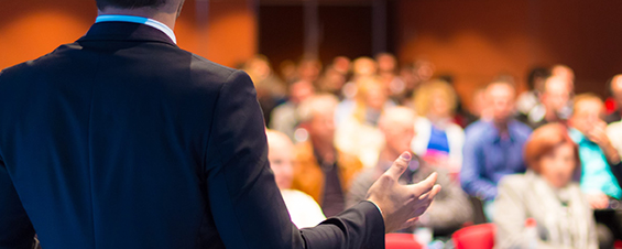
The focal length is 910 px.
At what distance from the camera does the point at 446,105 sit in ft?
24.0

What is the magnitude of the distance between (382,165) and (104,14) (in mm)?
3747

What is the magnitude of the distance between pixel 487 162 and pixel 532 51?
254 inches

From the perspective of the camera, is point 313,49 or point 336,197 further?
point 313,49

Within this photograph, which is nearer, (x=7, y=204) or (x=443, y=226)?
(x=7, y=204)

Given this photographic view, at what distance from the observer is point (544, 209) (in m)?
4.25

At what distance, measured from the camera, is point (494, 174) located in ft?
21.0

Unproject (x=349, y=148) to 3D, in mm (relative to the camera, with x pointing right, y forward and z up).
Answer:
(273, 6423, -167)

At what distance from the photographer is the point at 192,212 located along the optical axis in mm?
1222

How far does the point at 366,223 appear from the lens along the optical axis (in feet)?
4.36

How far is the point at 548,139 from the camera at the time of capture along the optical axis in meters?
4.34

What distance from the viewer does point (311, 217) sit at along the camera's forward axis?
3.90 metres

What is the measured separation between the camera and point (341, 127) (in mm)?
6918

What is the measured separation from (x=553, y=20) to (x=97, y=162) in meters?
11.5

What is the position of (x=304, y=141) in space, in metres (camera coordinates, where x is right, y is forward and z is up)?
(-0.04, 5.71, -0.11)

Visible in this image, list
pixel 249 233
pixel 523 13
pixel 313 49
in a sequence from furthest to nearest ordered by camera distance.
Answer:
pixel 313 49 → pixel 523 13 → pixel 249 233

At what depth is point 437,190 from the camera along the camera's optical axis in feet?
4.61

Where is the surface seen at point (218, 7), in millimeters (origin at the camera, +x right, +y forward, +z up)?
(-1434, 14239, 1822)

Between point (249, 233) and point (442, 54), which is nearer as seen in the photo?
point (249, 233)

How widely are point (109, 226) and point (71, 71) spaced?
224mm

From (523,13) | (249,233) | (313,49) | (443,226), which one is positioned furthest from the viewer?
(313,49)

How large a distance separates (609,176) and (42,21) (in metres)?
9.67

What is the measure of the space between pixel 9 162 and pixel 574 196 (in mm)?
3448
